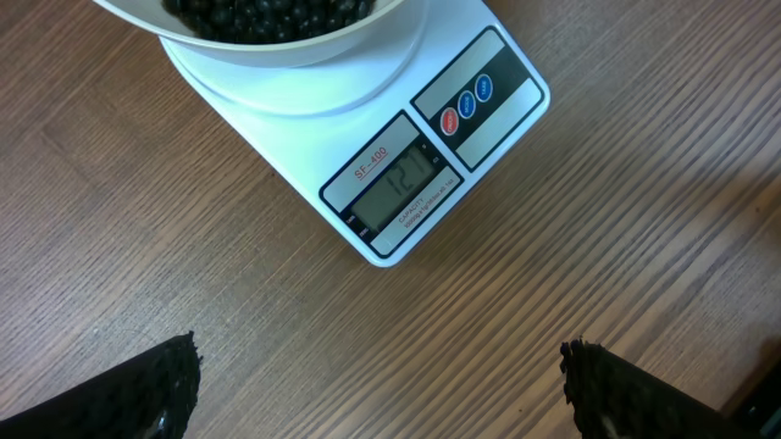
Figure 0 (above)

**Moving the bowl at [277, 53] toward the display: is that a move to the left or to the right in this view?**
right

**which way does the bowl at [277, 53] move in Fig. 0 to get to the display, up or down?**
down

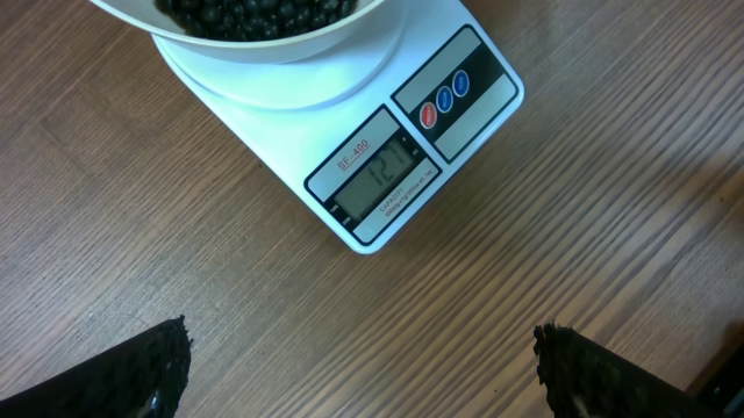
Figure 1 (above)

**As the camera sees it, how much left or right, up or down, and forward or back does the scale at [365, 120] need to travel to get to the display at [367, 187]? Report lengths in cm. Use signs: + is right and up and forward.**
[0.1, -3.9, 0.5]

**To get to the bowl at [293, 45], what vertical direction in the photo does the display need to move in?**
up

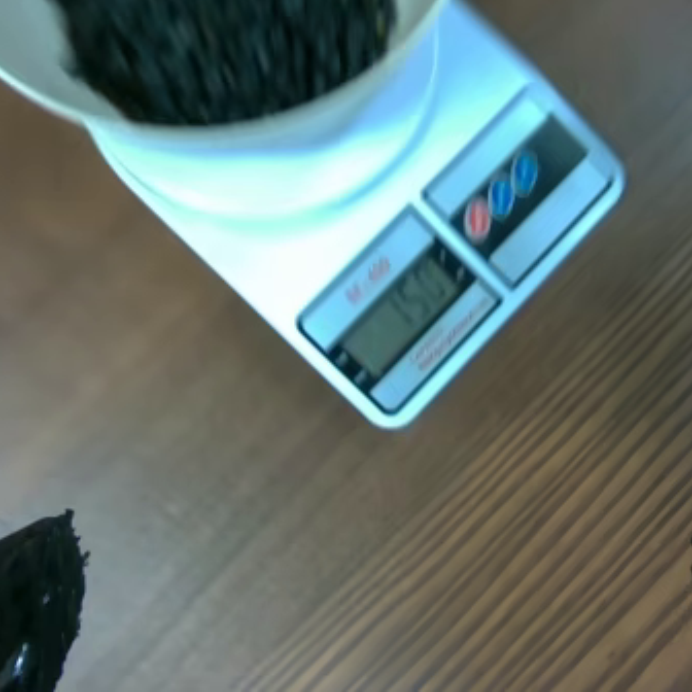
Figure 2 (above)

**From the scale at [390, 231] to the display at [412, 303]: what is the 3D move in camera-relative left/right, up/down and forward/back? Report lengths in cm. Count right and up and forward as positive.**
[0.9, -2.9, 0.2]

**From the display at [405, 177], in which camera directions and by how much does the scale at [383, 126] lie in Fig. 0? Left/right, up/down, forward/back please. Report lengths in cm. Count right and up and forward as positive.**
[-1.2, 2.8, -0.6]

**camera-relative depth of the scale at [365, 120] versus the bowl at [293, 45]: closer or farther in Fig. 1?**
farther

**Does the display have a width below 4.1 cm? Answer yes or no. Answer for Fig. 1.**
yes

